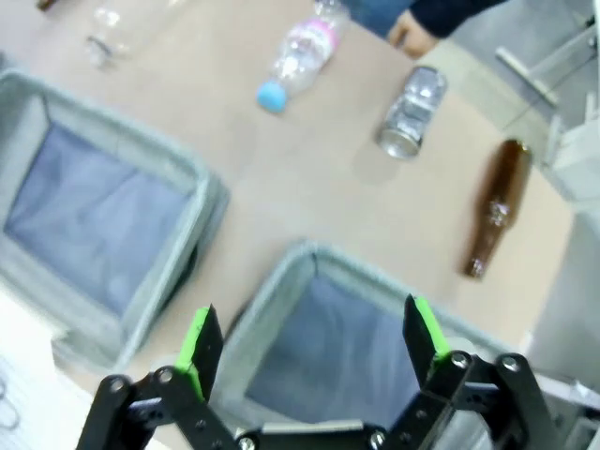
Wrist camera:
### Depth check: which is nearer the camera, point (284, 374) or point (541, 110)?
Point (284, 374).

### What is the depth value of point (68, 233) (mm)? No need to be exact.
~329 millimetres.

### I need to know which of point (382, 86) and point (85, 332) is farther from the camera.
Point (382, 86).

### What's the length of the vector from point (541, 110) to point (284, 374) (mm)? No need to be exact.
~1933 millimetres.

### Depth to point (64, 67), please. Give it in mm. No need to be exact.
~345 millimetres.

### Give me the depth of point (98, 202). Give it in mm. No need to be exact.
~337 millimetres.

